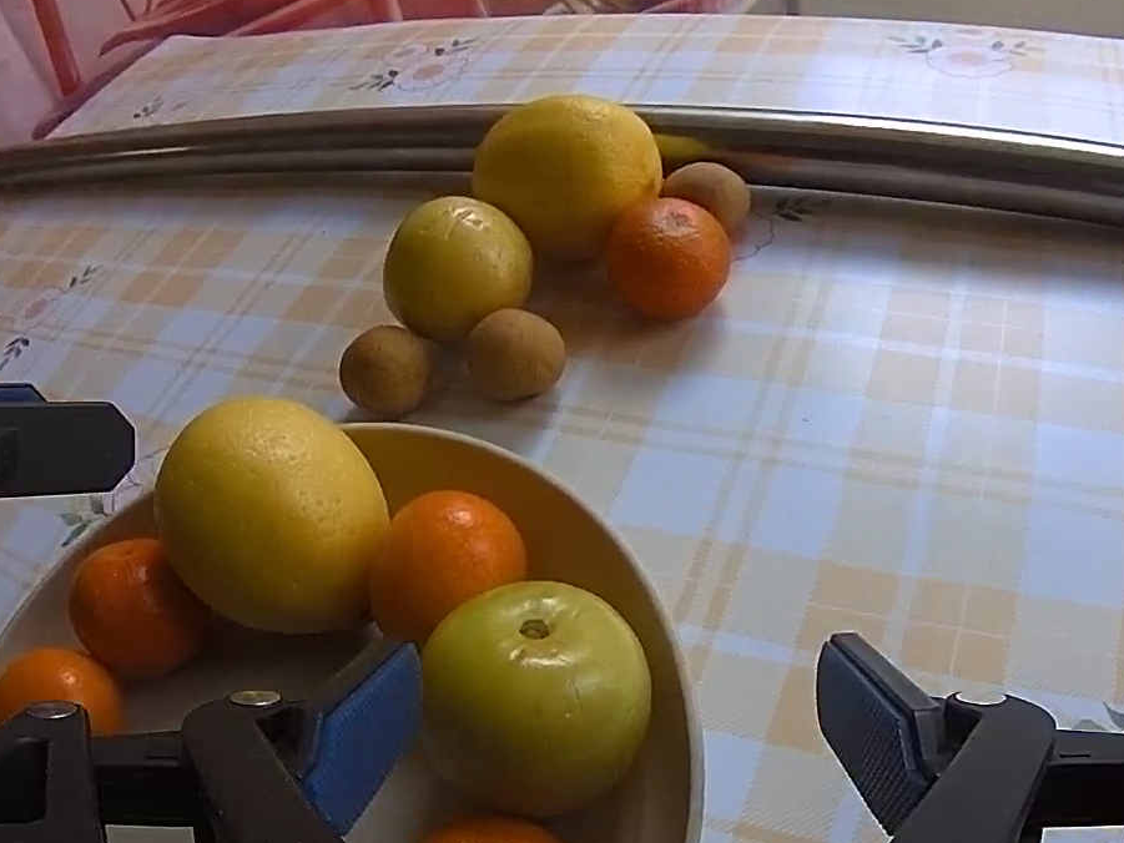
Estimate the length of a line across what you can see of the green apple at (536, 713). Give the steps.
Actual span ≈ 4.6 cm
Endpoints: (536, 581), (536, 817)
Apparent span = 817 - 581 = 236 px
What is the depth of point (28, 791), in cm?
7.1
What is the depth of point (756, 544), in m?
0.23
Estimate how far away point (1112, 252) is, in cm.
27.1
